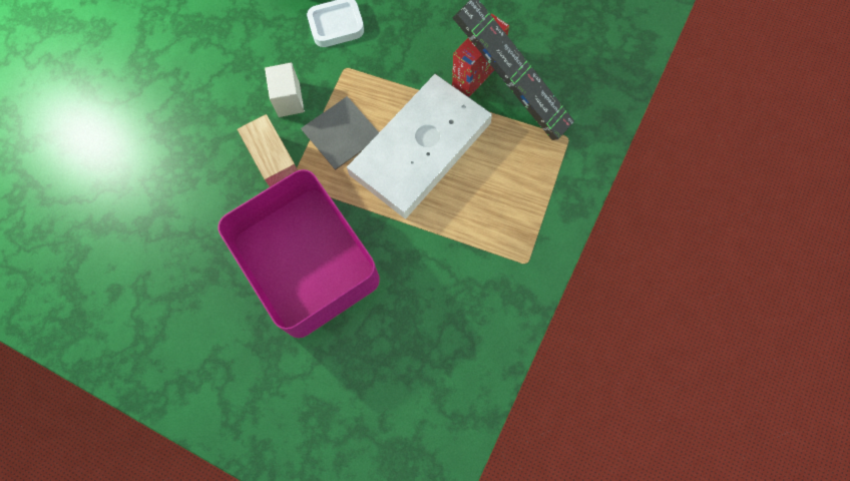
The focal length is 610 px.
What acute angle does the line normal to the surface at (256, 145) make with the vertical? 0°.
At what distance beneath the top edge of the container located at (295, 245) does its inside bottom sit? 7.5 cm.
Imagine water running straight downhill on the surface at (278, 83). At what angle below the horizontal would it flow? 0°.
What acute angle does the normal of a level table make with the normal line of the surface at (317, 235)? 0°.
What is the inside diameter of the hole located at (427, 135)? 4.0 cm.
